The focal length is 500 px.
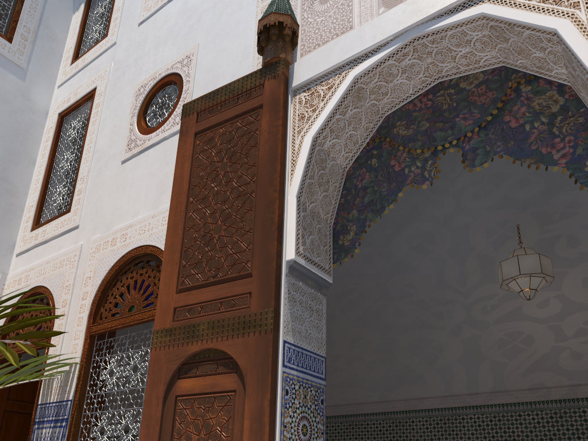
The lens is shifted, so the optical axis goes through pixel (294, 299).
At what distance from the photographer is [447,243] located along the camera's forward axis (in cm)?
406

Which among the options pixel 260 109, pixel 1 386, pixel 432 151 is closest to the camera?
pixel 432 151

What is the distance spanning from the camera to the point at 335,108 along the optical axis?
1.95 meters

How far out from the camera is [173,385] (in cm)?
187

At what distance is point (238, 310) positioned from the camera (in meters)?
1.80

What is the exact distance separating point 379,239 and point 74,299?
105 inches

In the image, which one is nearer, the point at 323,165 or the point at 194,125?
the point at 323,165

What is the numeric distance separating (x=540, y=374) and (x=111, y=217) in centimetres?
287

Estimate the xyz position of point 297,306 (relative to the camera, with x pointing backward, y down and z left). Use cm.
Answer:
(-185, 2, -1)

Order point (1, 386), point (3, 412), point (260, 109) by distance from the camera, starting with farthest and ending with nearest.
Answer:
point (3, 412) → point (1, 386) → point (260, 109)

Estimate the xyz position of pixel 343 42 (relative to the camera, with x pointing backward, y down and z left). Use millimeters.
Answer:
(-2008, -1027, -198)

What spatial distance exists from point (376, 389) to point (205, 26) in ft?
9.19

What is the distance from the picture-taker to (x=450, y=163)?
4.27 metres

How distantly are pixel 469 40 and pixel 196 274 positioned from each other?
1.32 meters

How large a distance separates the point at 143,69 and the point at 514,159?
7.61 feet

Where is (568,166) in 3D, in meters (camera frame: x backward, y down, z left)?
(-1.62, -0.43, -0.89)

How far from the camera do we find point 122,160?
9.31 feet

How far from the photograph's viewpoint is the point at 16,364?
1.13 metres

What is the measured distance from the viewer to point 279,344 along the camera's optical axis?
1.72 m

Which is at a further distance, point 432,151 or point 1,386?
point 1,386

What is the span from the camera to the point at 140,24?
3273mm

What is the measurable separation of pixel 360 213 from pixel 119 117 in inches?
71.1

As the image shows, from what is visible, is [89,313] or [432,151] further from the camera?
[89,313]
